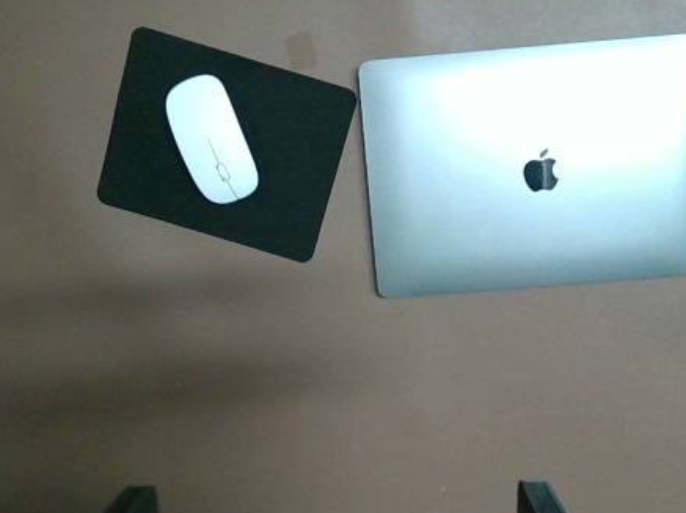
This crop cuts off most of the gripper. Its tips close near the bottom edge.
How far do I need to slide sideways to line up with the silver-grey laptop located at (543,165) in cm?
Right by 15.4 cm
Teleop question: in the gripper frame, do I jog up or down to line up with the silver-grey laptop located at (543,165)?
Up
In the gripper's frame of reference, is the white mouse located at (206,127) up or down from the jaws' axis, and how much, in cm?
Up by 15.0 cm
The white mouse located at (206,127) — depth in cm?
About 52.3 cm
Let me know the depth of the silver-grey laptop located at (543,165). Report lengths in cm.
About 53.7 cm
